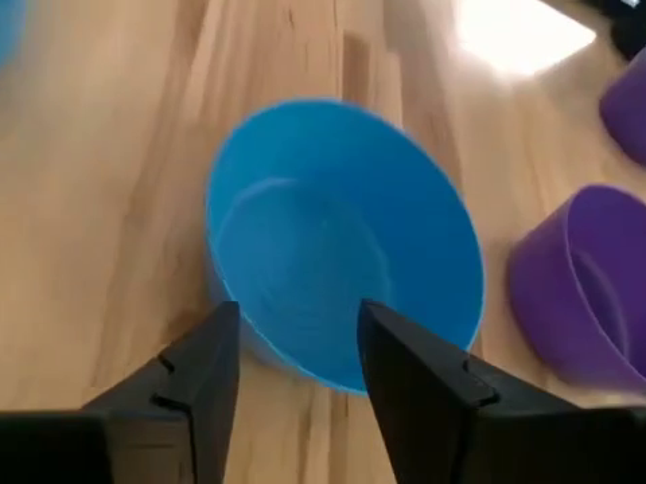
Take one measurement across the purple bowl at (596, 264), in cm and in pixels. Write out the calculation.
Actual span ~ 10.9 cm
Opposite edges: (596, 186), (596, 386)
Span in the image = 386 - 186 = 200 px
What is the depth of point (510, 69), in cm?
34.8
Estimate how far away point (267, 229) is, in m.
0.196
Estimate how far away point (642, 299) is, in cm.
26.2
